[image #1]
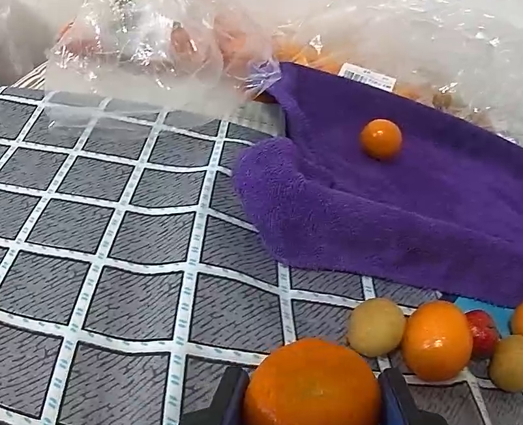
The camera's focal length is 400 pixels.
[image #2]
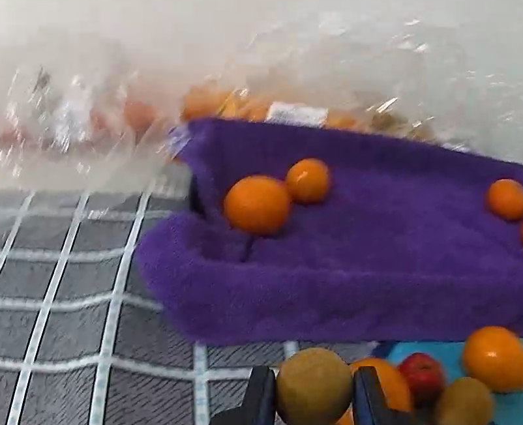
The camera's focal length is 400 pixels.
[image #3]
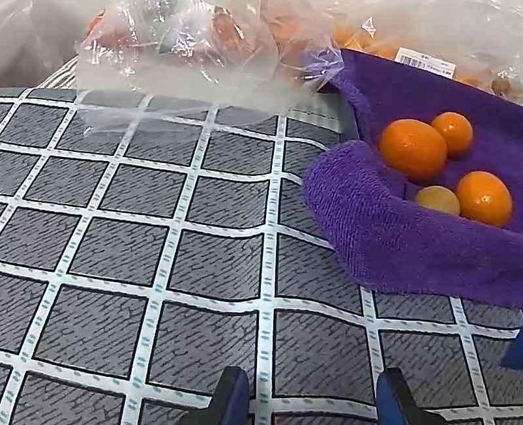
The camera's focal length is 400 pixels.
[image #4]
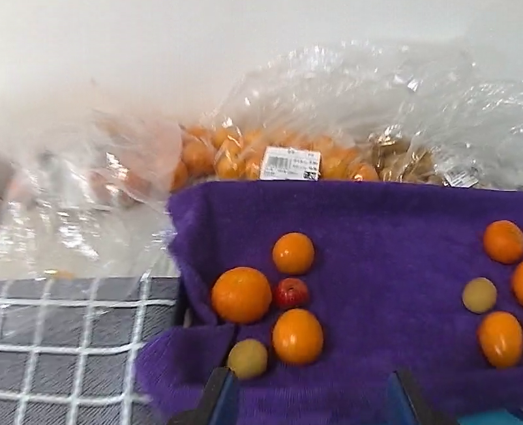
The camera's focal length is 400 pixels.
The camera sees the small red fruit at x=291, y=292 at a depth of two hundred seventy-one millimetres.
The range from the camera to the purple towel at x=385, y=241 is three hundred thirty-four millimetres.
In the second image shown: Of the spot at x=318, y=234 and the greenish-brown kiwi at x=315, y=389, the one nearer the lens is the greenish-brown kiwi at x=315, y=389.
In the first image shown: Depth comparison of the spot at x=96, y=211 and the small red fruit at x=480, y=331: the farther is the spot at x=96, y=211.
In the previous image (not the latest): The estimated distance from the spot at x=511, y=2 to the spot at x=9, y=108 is four hundred eighty-nine millimetres.
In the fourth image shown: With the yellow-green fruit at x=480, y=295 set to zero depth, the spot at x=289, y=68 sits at one hundred thirty-five millimetres.
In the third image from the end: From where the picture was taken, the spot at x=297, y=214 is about two hundred seventy-two millimetres away.
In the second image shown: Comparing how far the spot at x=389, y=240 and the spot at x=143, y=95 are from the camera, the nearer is the spot at x=389, y=240.
